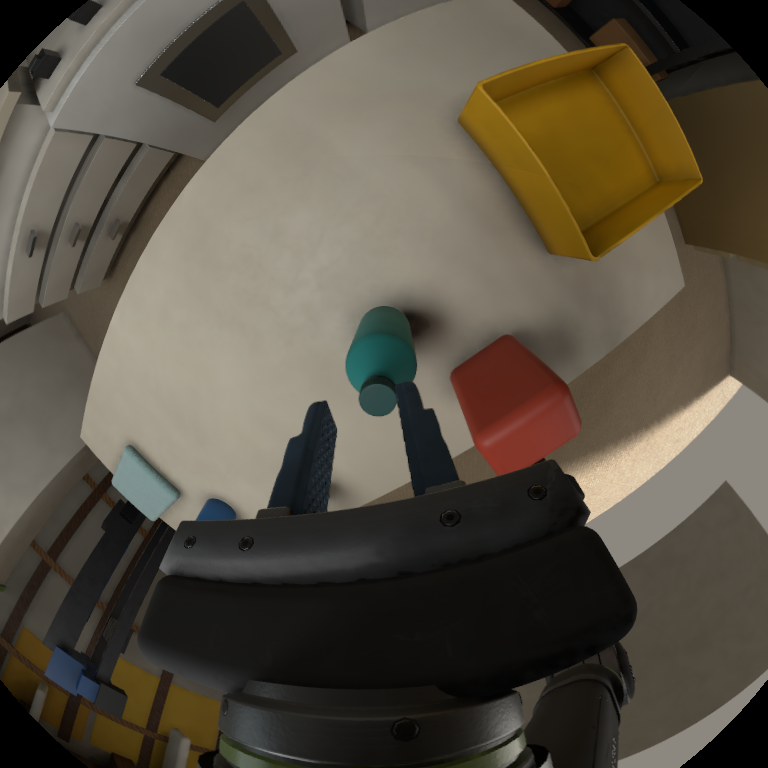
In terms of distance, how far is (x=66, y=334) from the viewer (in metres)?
1.22

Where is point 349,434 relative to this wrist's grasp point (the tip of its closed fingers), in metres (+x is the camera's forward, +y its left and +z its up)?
(0.391, 0.055, -0.083)

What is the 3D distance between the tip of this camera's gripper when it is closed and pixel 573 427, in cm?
27.0

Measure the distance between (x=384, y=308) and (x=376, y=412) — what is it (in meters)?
0.20

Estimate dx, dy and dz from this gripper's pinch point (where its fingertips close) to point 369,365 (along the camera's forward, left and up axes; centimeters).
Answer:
(12.8, 0.4, 3.0)

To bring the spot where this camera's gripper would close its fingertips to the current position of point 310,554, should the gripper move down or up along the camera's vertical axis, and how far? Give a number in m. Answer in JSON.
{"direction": "down", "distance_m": 0.025}

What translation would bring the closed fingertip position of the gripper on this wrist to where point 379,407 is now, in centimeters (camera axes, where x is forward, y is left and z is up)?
(10.4, -0.6, -0.8)

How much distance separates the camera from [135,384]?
20.20 inches

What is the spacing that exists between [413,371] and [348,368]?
0.07 m

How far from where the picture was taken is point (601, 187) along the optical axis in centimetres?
31.1

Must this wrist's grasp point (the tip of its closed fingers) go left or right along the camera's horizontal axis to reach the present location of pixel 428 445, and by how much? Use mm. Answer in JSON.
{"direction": "right", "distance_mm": 26}

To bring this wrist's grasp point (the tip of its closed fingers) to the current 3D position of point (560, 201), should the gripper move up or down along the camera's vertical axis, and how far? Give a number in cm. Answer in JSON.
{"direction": "up", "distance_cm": 22.5}

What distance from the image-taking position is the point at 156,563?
0.90 metres

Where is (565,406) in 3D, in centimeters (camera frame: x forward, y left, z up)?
(27.6, -19.8, -2.5)

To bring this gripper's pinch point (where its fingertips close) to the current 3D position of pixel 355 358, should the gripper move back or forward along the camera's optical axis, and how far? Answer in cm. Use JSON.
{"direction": "forward", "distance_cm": 14.4}

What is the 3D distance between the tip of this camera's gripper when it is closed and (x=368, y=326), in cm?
19.9

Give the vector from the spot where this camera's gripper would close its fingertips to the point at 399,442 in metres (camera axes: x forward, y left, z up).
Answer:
(0.396, -0.040, -0.099)

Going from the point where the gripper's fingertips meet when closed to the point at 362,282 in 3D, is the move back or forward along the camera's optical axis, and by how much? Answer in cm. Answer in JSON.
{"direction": "forward", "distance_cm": 26.5}

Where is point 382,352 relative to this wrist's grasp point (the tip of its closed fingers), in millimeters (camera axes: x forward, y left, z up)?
(133, -9, 44)

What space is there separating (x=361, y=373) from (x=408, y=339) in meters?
0.08
